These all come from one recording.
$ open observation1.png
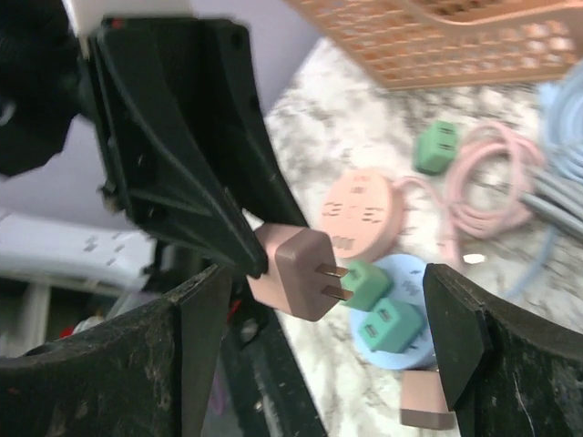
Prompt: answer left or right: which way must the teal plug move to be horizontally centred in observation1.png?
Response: Left

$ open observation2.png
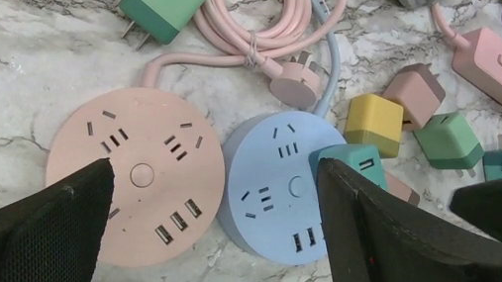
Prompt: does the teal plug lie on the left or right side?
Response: Left

